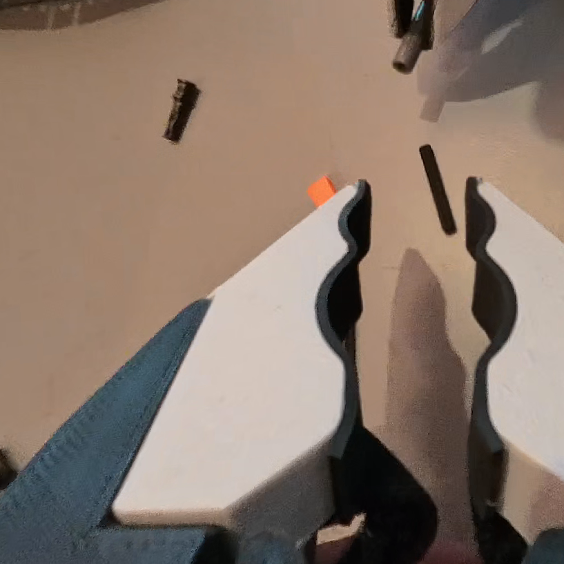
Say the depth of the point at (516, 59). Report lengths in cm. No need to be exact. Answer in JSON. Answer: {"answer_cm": 17}
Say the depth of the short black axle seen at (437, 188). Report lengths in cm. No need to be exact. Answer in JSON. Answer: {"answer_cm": 17}
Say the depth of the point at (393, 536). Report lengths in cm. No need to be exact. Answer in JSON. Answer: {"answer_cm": 13}
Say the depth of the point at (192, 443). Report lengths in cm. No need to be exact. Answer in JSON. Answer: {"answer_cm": 8}
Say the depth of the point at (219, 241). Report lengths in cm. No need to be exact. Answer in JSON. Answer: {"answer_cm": 21}
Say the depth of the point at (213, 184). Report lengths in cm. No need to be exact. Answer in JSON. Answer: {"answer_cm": 22}
